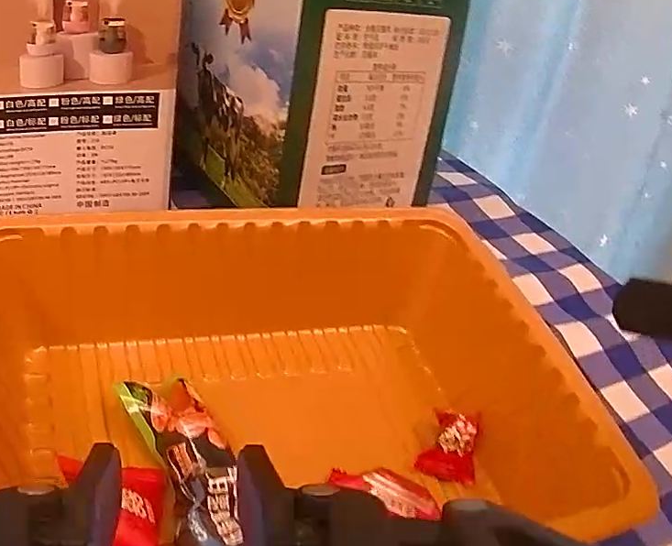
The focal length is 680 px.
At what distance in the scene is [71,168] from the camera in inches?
16.91

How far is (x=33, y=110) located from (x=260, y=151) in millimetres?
147

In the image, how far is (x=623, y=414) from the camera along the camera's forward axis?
0.398 m

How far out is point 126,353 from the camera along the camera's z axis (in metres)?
0.340

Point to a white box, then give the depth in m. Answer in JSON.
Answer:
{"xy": [78, 80], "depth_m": 0.399}

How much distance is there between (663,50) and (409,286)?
2.134 feet

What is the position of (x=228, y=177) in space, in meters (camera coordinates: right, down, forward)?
(-0.073, -0.067, 0.469)

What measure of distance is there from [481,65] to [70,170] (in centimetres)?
56.3

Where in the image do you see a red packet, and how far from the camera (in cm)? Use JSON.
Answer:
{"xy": [142, 523], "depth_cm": 23.6}

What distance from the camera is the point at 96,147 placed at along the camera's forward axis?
429 millimetres

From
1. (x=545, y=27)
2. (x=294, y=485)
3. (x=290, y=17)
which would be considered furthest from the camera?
(x=545, y=27)

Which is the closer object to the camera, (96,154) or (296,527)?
(296,527)

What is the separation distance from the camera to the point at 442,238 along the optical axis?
391mm

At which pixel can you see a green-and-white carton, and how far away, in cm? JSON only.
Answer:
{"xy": [320, 62], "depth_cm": 38.1}

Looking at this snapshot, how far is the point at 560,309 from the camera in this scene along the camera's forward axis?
1.550 ft

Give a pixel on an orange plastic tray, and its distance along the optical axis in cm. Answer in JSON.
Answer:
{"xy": [256, 272], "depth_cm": 35.9}

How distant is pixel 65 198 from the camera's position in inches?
17.27

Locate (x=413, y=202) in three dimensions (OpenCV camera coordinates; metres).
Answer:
(0.056, -0.049, 0.485)

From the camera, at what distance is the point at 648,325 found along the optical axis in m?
0.218

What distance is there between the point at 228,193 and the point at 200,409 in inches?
8.20

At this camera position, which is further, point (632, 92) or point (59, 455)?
point (632, 92)

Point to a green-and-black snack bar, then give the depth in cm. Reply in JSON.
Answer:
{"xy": [192, 474], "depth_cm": 26.5}
